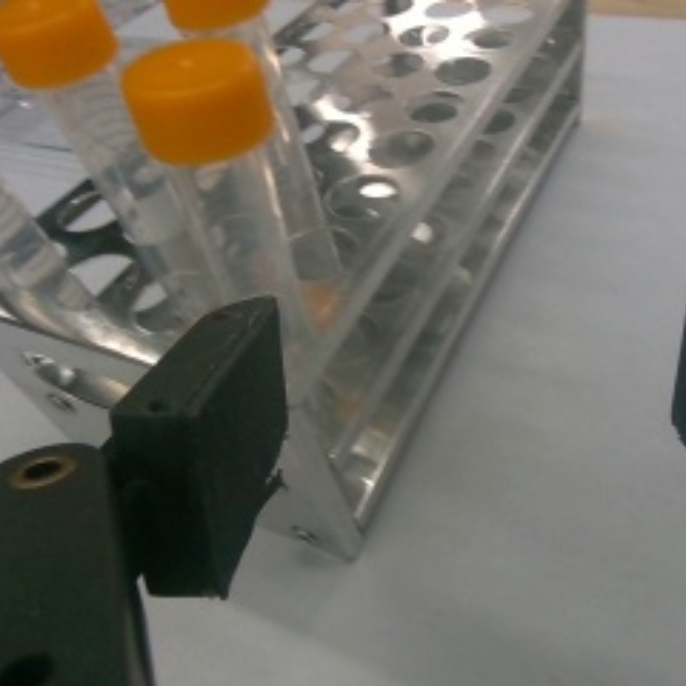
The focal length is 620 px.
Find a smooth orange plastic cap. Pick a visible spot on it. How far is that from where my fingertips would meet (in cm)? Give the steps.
Where the fingertips would meet: at (485, 379), depth ≈ 11.2 cm
Smooth orange plastic cap: at (195, 81), depth ≈ 9.2 cm
Ahead = object depth - fingertip depth = 9.2 - 11.2 = -2.0 cm
Right of the fingertips ≈ -4.5 cm
Down from the fingertips ≈ -4.6 cm
Distance = sqrt(ahead^2 + right^2 + down^2) = sqrt((-2.0)^2 + (-4.5)^2 + (-4.6)^2) = 6.7 cm
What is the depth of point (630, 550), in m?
0.167
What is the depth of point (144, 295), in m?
0.142
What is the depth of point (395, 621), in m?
0.160
